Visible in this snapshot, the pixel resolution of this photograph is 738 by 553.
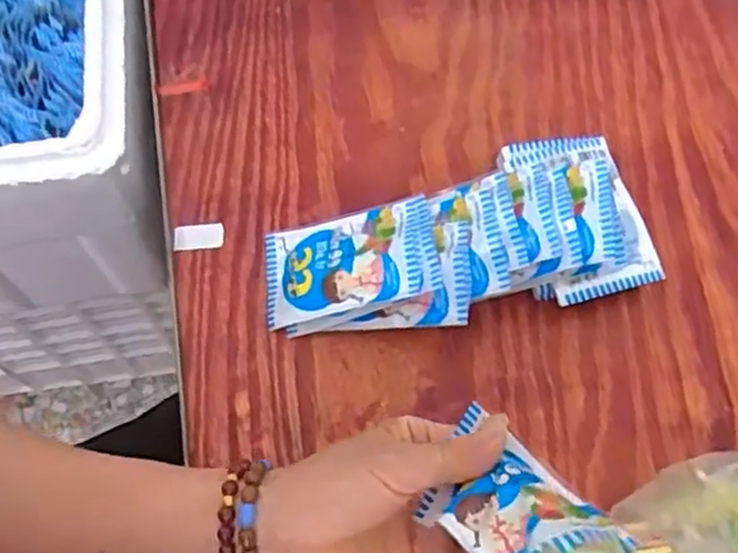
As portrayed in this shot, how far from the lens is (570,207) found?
0.445 m

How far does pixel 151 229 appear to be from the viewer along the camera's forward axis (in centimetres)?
56.8

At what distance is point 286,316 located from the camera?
45.9 centimetres

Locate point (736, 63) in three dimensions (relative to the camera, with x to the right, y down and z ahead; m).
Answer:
(0.268, -0.156, 0.551)

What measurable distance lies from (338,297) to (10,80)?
0.394 metres

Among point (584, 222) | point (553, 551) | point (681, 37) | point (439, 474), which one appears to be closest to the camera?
point (553, 551)

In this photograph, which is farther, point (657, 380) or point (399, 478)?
point (657, 380)

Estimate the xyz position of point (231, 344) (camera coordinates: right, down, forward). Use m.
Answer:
(-0.085, 0.042, 0.457)

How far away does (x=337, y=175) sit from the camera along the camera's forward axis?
511 millimetres

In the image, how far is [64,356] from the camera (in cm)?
94.4

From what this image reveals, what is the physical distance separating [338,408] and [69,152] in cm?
24.0

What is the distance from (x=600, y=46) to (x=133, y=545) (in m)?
0.459

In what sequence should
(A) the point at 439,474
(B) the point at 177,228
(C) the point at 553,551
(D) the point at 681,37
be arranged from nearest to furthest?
(C) the point at 553,551, (A) the point at 439,474, (B) the point at 177,228, (D) the point at 681,37

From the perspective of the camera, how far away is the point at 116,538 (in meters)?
0.342

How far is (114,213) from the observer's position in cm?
53.8

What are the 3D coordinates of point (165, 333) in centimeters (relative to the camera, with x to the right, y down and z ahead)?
(-25.9, 7.2, 93.8)

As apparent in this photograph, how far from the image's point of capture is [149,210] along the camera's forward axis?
0.547m

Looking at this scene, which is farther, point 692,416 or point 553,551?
point 692,416

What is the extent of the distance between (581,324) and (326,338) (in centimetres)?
15.9

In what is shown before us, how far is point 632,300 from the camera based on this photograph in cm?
47.5

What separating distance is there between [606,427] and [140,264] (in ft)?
1.268

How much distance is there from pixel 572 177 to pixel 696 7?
229mm

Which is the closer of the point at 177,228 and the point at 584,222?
the point at 584,222
